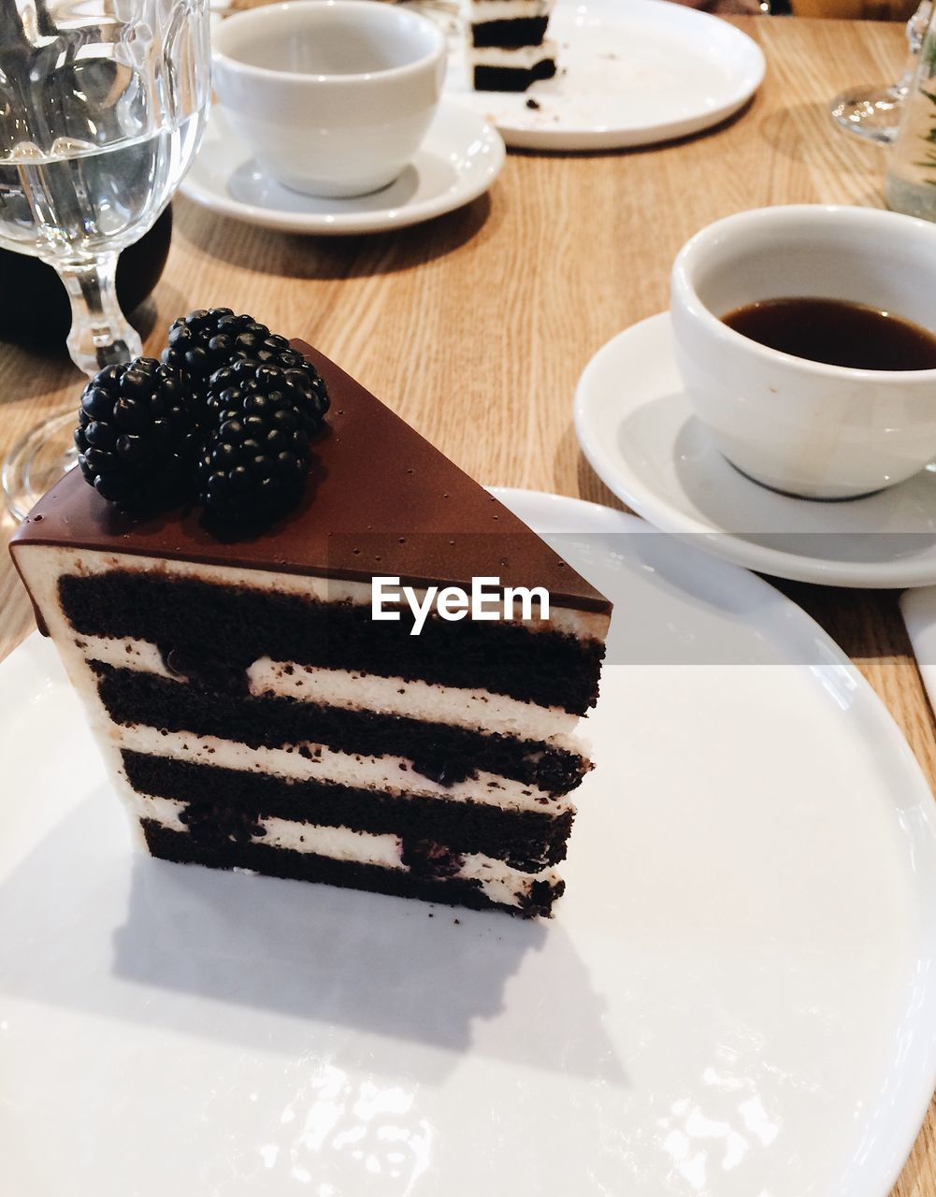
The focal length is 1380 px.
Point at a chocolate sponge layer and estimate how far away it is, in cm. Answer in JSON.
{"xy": [332, 637], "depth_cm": 24.1}
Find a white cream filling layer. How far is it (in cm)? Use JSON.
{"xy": [364, 693], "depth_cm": 25.0}
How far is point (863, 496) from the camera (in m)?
0.303
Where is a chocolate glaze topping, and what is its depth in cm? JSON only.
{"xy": [341, 513], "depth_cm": 23.4}
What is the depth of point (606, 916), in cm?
25.3
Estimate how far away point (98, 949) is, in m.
0.248
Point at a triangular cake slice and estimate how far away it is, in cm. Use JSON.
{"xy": [327, 678], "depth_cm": 24.9}
